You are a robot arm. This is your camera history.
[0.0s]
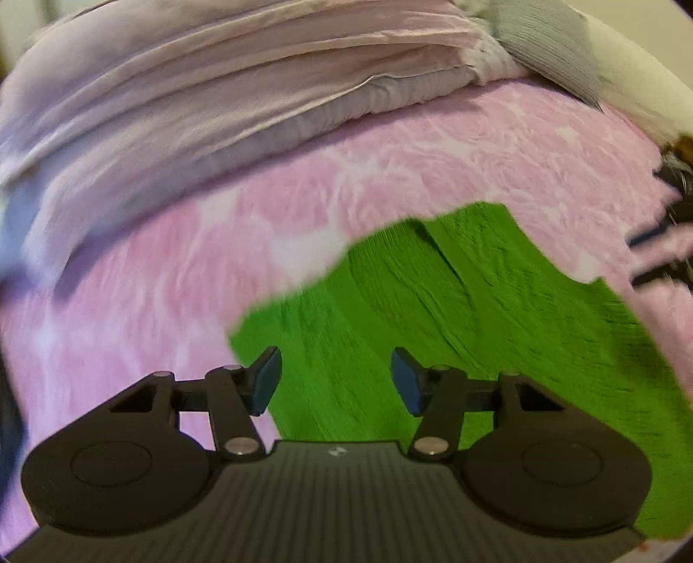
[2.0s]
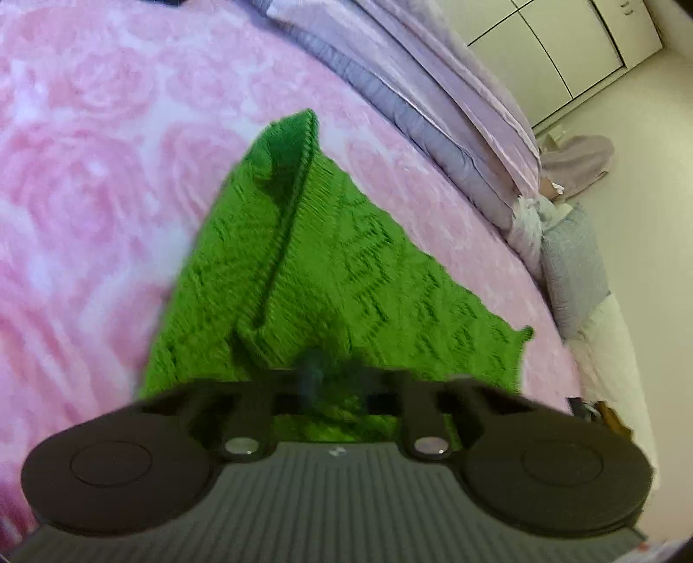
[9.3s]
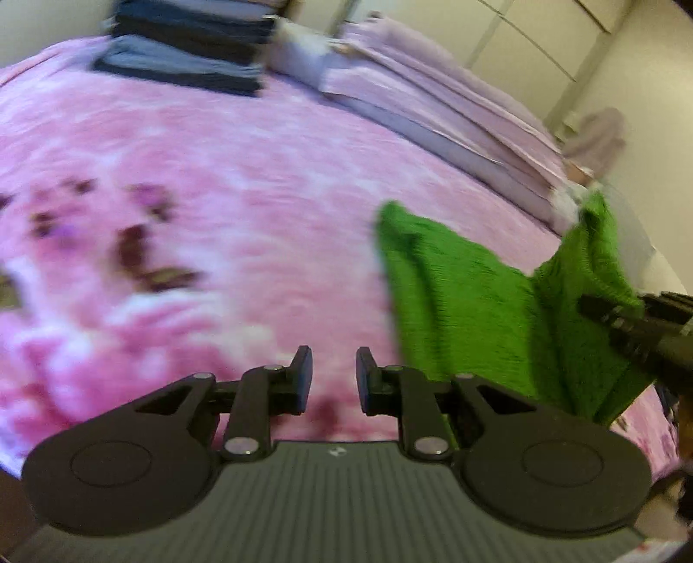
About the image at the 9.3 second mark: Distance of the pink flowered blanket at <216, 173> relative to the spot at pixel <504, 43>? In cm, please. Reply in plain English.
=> 235.3 cm or so.
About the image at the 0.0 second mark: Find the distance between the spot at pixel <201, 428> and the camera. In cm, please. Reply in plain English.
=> The depth is 22.8 cm.
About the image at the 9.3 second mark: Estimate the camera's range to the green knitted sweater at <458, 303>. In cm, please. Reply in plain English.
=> The camera is 25.7 cm from the green knitted sweater at <458, 303>.
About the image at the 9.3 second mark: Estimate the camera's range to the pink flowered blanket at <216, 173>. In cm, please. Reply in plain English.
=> Looks like 29.4 cm.
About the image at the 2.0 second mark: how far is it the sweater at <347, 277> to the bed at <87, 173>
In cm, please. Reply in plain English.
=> I'd say 17.9 cm.
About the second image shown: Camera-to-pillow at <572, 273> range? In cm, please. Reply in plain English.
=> About 88.1 cm from the camera.
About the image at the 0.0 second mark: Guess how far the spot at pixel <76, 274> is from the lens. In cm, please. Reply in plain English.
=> Approximately 30.9 cm.
